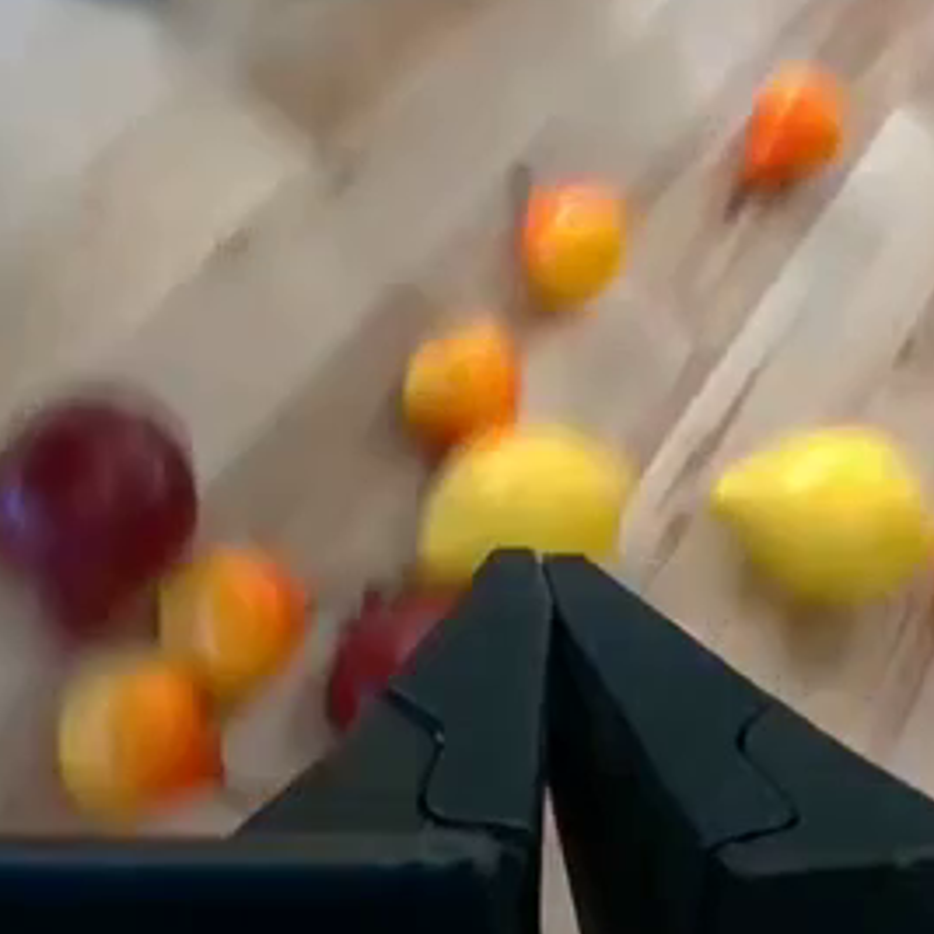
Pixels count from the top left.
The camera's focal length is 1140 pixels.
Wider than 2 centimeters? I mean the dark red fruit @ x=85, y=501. yes
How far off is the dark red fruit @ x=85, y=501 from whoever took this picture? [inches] around 9.2 inches
